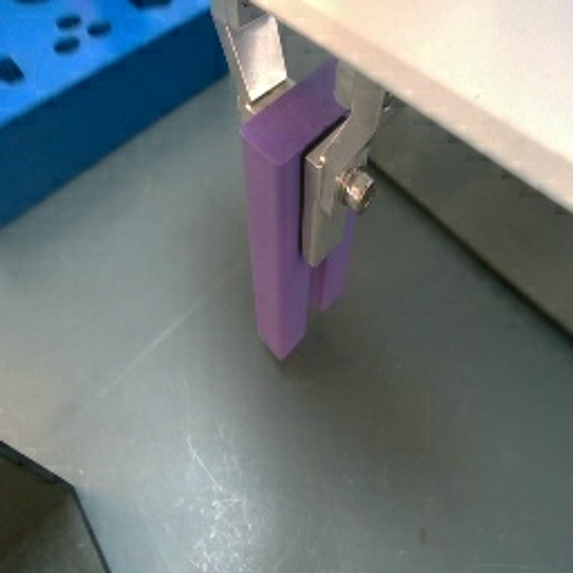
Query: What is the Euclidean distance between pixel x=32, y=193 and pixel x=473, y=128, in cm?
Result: Just about 28.4 cm.
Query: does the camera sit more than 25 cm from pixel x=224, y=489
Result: no
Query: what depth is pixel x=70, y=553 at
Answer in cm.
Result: Roughly 15.5 cm from the viewpoint.
